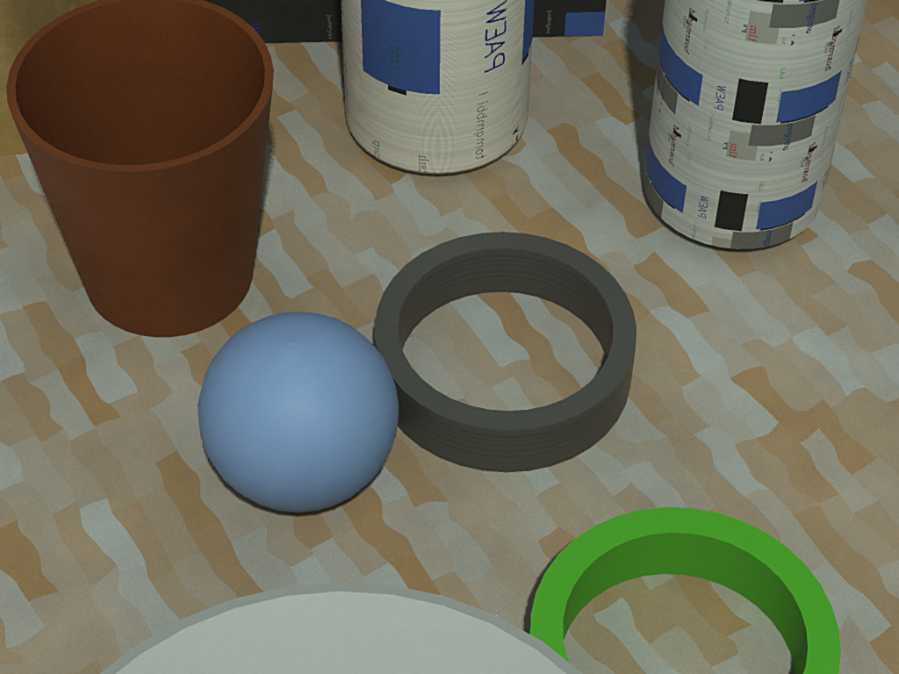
Query: From the cup near 142,111, how far is the ball near 298,412, in millimeters? Answer in JSON.
Result: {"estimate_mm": 161}
Query: Need depth of the ball near 298,412 from the camera. Measure in millimeters. Answer in JSON.
Result: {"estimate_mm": 611}
Query: Is the spot at 349,641 nearer the camera than the cup near 142,111, or is it the reverse? Answer in JSON.
Result: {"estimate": "spot at 349,641"}
